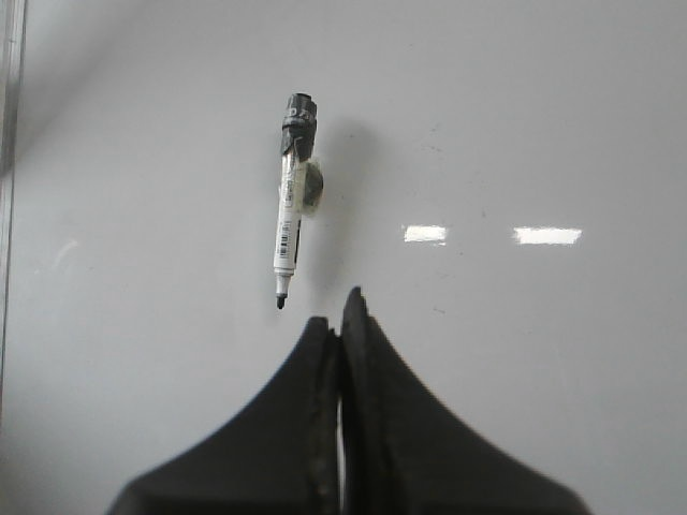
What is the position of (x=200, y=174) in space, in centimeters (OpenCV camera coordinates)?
(-10.0, -4.1, 36.6)

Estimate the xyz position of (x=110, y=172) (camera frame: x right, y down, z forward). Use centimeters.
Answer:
(-16.3, -4.3, 36.9)

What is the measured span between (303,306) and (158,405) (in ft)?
0.39

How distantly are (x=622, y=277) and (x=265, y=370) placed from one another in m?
0.24

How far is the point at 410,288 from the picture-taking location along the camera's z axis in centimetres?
35.2

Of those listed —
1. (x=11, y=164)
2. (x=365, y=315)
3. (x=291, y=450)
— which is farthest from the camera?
(x=11, y=164)

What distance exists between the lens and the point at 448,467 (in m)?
0.06

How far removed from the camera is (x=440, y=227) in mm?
354

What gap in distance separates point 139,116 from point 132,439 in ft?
0.72

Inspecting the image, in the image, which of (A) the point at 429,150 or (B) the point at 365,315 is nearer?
(B) the point at 365,315

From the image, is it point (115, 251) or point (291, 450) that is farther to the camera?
point (115, 251)

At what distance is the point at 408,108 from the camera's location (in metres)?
0.36

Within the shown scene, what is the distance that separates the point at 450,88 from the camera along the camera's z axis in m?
0.36

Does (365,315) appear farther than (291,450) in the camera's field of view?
Yes

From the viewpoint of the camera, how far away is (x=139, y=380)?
35.8cm

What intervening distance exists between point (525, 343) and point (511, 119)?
0.491ft

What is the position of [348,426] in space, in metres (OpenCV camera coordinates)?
(0.001, 0.037, 0.101)

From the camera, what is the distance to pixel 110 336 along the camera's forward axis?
361 millimetres

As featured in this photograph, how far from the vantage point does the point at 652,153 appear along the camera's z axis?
0.35 meters

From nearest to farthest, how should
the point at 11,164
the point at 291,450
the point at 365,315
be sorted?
the point at 291,450
the point at 365,315
the point at 11,164

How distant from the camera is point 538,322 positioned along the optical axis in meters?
0.34

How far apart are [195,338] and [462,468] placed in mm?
318
